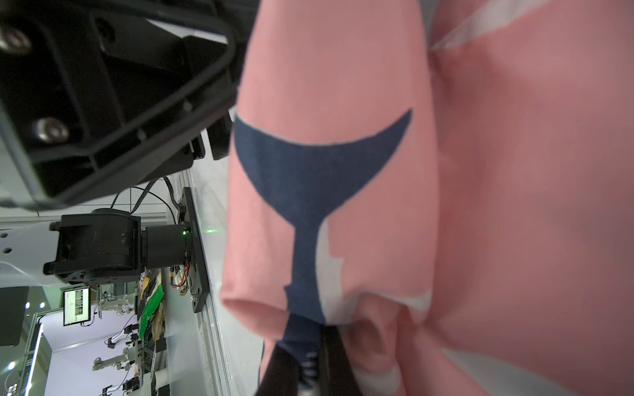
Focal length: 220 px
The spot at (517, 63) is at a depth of 5.3 cm.
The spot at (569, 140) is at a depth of 4.8 cm.
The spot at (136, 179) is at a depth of 8.5 cm.
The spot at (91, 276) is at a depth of 27.3 cm.
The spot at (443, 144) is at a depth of 6.7 cm.
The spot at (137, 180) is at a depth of 8.6 cm.
